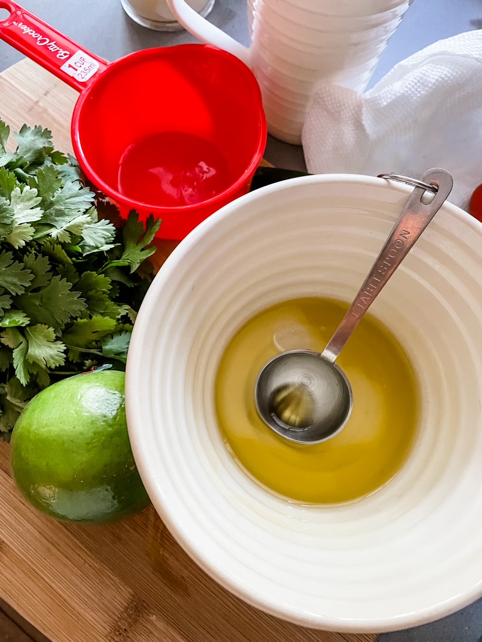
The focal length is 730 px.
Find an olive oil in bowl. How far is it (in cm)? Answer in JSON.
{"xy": [365, 423], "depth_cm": 34.5}
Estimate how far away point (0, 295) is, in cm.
31.5
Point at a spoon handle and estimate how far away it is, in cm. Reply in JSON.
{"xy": [392, 255], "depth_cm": 30.2}
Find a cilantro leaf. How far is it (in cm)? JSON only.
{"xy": [52, 304], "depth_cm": 31.7}
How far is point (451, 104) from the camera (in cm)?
36.3
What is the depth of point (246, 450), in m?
0.330
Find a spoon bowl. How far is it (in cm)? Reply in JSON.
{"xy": [303, 396], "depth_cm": 34.2}
